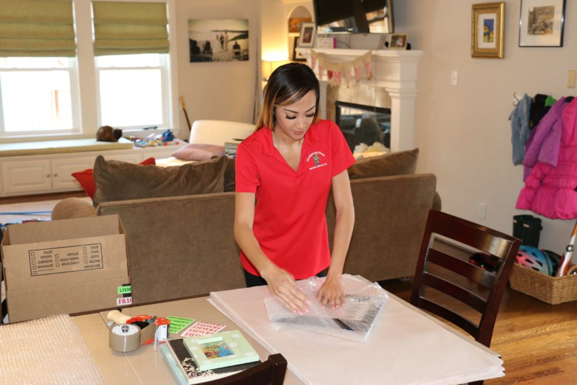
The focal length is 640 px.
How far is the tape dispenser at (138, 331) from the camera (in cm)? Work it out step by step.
Edges: (107, 325), (168, 332)
Physical size ≈ 15.6 cm
Size in the image = sqrt((168 - 107)^2 + (332 - 325)^2) = 61 px
Depth = focal length * physical size / size in the image = 640 * 15.6 / 61 = 163.7 cm
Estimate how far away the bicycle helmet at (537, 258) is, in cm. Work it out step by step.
Edges: (515, 256), (553, 270)
Physical size ≈ 25.3 cm
Size in the image = sqrt((553 - 515)^2 + (270 - 256)^2) = 40 px
Depth = focal length * physical size / size in the image = 640 * 25.3 / 40 = 404.8 cm
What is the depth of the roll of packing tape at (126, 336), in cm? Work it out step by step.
Edges: (108, 338), (141, 338)
Physical size ≈ 7.8 cm
Size in the image = 141 - 108 = 33 px
Depth = focal length * physical size / size in the image = 640 * 7.8 / 33 = 151.3 cm
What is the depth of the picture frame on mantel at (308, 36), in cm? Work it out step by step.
Edges: (310, 22), (304, 47)
Physical size ≈ 27.1 cm
Size in the image = sqrt((310 - 304)^2 + (47 - 22)^2) = 26 px
Depth = focal length * physical size / size in the image = 640 * 27.1 / 26 = 667.1 cm
